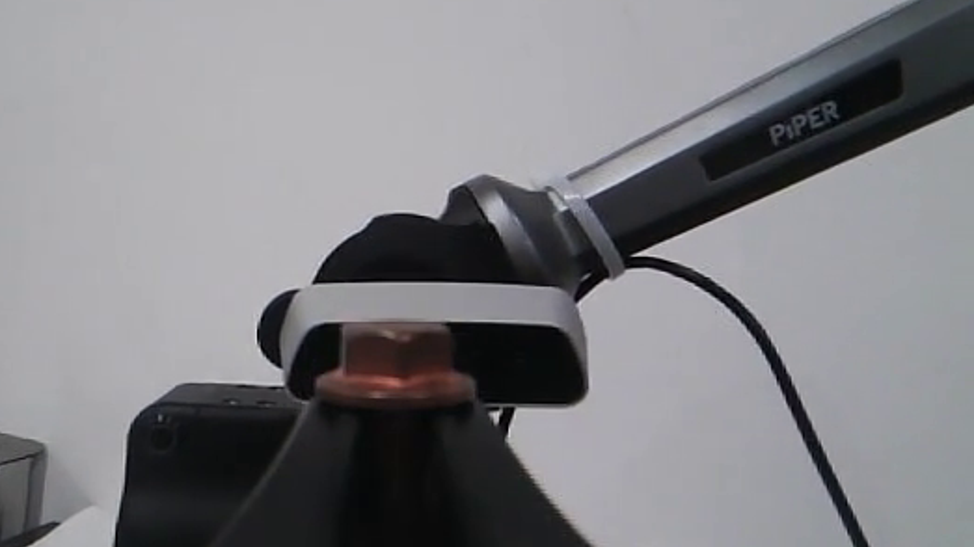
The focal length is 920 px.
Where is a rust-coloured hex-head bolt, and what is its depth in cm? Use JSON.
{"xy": [397, 365], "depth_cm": 10.8}
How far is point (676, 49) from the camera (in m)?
0.668
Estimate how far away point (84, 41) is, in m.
0.852
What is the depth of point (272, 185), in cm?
77.8
